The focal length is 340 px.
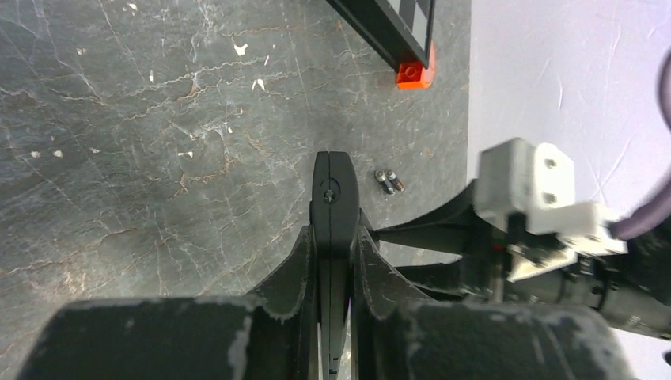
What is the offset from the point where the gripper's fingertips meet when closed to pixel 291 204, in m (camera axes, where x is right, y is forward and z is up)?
(-0.036, 0.117, 0.008)

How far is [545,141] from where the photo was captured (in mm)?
673

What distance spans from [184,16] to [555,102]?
0.690 meters

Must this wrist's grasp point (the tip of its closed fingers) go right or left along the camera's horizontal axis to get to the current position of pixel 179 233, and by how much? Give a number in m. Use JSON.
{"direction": "left", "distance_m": 0.088}

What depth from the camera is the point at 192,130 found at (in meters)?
0.192

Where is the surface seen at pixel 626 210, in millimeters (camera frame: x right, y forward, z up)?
(530, 628, -37)

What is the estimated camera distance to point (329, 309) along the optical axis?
109 mm

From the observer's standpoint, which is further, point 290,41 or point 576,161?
point 576,161

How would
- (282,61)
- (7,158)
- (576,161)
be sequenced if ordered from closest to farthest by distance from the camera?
(7,158) → (282,61) → (576,161)

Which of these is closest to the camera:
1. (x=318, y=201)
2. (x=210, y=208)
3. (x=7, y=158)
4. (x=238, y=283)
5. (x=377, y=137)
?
(x=318, y=201)

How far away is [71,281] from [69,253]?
0.041 ft

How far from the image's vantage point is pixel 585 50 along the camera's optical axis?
0.618 meters

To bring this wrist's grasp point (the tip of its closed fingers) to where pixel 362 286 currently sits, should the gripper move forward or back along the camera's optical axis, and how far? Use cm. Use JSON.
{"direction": "back", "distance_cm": 6.4}

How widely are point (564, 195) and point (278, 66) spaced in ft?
0.641

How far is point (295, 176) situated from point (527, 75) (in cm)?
60.9

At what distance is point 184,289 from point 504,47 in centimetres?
72.7

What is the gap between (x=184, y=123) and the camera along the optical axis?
0.614ft

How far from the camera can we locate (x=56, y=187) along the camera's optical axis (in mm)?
142

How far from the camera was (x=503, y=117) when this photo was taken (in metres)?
0.702

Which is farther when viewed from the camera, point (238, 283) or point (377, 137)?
point (377, 137)

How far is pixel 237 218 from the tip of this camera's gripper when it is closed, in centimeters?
9.8

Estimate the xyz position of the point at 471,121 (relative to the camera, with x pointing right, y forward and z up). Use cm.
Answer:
(28.1, 73.2, 14.9)

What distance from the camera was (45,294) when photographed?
141 millimetres

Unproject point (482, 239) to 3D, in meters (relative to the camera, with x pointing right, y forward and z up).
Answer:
(0.091, 0.220, -0.031)

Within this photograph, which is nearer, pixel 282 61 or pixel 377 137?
pixel 282 61

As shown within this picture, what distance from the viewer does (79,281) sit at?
15.1 cm
